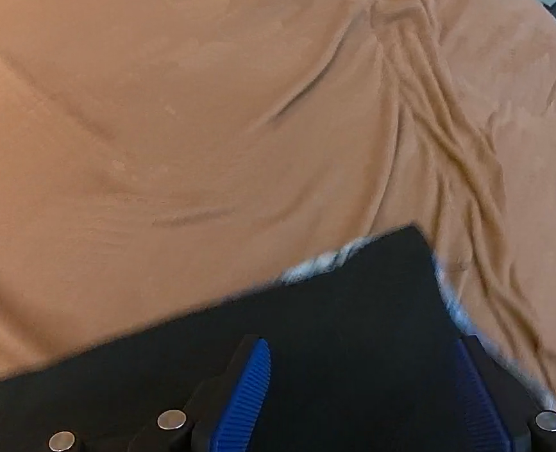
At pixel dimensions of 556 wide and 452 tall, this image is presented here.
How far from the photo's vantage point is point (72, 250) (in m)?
0.162

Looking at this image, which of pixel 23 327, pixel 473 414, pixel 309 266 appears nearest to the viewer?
pixel 473 414

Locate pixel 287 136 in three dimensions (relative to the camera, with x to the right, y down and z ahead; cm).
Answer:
(0.4, -5.0, 21.9)

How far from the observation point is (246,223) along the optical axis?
19.1 centimetres

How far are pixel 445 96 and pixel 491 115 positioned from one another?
45 mm

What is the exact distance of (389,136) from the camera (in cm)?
23.7

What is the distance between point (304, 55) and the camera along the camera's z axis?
0.244m

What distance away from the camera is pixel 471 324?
19.5 centimetres

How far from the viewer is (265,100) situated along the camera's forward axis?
22.4 cm

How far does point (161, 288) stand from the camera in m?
0.167

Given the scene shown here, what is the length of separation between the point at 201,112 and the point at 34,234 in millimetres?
108

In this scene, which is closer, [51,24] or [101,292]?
[101,292]

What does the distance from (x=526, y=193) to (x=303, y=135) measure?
6.74 inches

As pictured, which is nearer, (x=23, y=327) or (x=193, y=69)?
(x=23, y=327)

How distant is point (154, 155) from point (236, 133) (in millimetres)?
46

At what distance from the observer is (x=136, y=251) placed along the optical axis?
0.171 metres

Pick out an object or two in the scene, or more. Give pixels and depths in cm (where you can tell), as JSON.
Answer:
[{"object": "pants", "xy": [342, 308]}, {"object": "blanket", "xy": [162, 84], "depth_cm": 20.9}]

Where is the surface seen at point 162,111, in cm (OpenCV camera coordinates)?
(-6.4, -6.1, 20.3)
